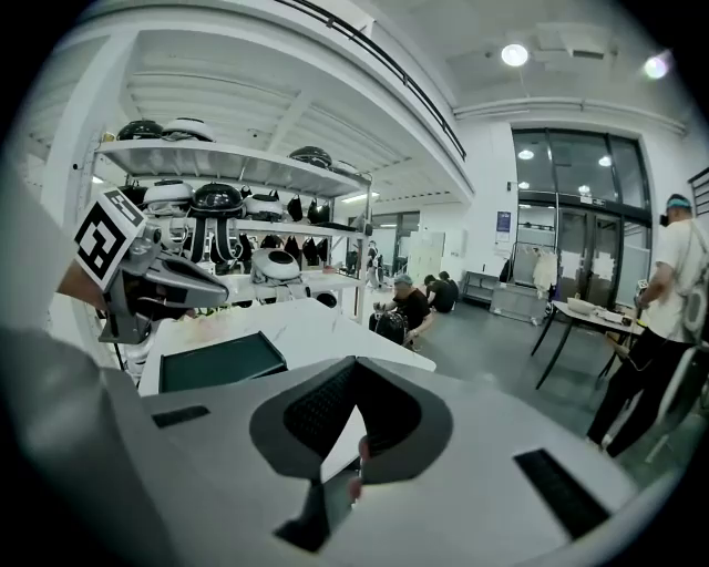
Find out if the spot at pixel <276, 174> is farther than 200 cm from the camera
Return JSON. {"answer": false}
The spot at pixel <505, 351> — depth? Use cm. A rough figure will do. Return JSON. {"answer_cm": 162}
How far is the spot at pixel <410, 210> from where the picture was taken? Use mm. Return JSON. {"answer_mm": 4763}
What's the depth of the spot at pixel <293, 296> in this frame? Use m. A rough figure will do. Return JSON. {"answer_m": 1.06}
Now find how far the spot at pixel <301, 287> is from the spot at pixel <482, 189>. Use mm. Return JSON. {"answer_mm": 4414}
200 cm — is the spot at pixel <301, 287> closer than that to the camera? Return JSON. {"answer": true}
